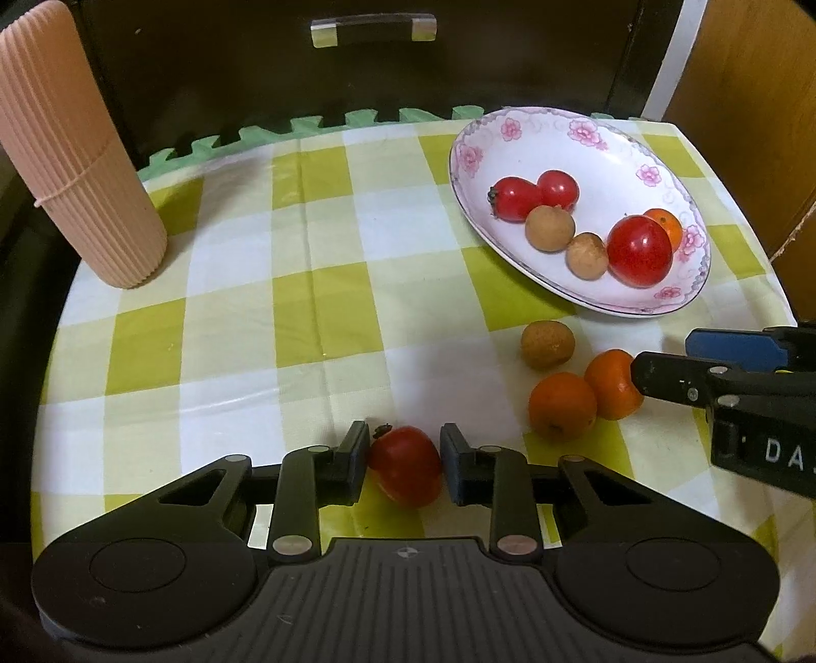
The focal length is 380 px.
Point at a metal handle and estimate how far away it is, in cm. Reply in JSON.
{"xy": [375, 30], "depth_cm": 20.5}
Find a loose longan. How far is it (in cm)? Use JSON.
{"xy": [547, 344], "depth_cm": 17.7}
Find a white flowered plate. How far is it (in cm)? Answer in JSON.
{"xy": [586, 163], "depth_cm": 24.7}
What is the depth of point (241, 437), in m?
0.17
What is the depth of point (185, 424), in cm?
17.0
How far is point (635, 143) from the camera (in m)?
0.23
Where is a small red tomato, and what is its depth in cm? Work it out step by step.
Location: (405, 471)
Opposite edges: (377, 481), (437, 452)
Size in the image = √((437 − 377)² + (481 − 452)²) = 67 px
Real size ≈ 2.7 cm
Distance from the camera = focal length × real size / size in the image = 380 × 2.7 / 67 = 15.3 cm
